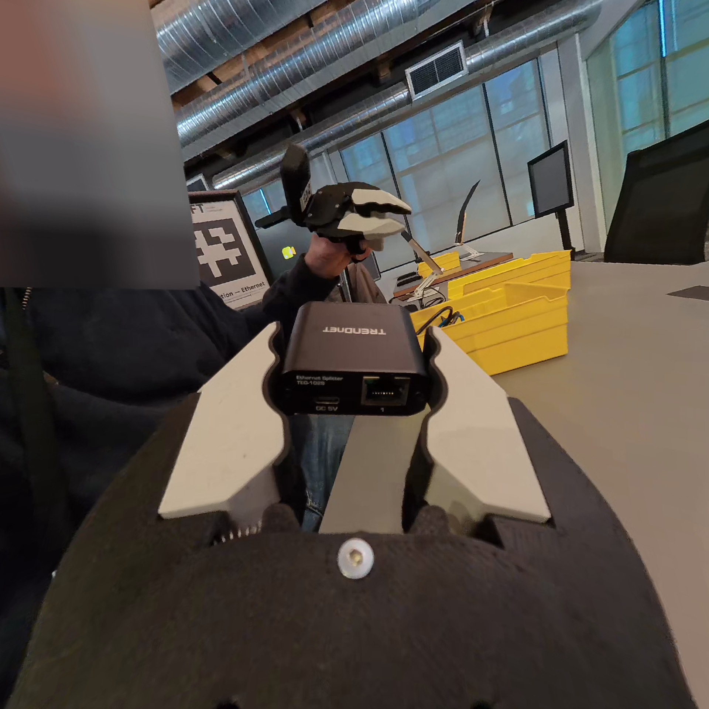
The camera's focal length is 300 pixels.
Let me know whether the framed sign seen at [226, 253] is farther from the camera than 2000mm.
nope

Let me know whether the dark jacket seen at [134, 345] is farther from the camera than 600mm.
nope

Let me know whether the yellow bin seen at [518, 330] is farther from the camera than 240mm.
yep

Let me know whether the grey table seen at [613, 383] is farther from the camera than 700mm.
nope

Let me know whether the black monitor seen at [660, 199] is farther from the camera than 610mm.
yep

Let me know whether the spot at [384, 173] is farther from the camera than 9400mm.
nope

